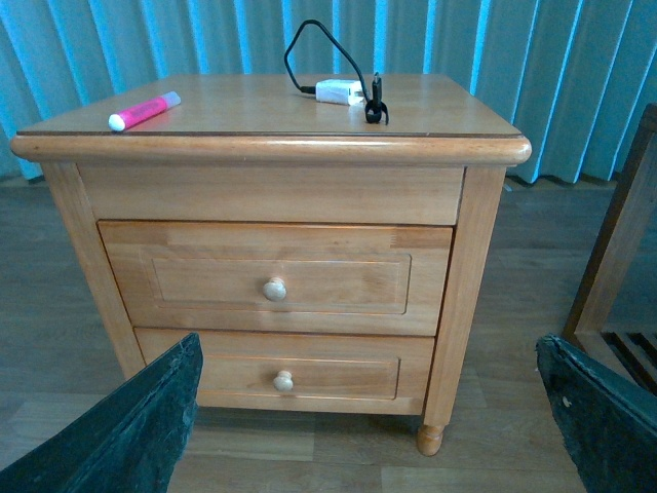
* **approach-axis distance from the jaw tips to the marker:** 33 cm.
* **gripper-frame offset to the round knob at pixel column 283, row 384:** Left: 7 cm; down: 34 cm; forward: 29 cm.
* **gripper lateral delta to the marker:** Left: 20 cm.
* **end effector approach distance the honey-wood drawer at pixel column 365, row 194:** 29 cm.
